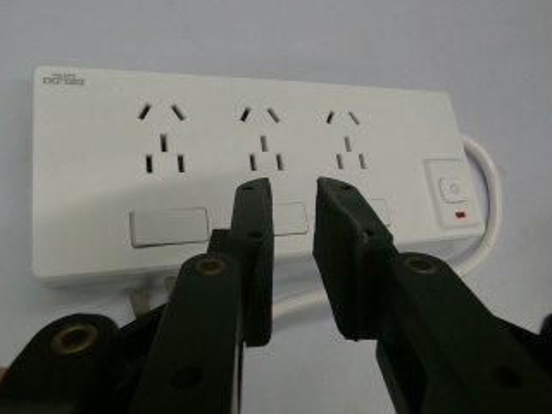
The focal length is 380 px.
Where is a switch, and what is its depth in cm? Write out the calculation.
Position in the image: (161, 228)
Opposite edges: (132, 229), (207, 225)
Apparent span = sqrt((207 - 132)^2 + (229 - 225)^2) = 75 px
True span: about 2.8 cm
Distance from the camera = focal length * true span / apparent span = 380 * 2.8 / 75 = 14.2 cm
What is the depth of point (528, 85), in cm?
28.2
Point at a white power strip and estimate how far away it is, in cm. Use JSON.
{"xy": [152, 140], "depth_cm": 15.1}
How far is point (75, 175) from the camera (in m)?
0.139
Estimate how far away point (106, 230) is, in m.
0.137
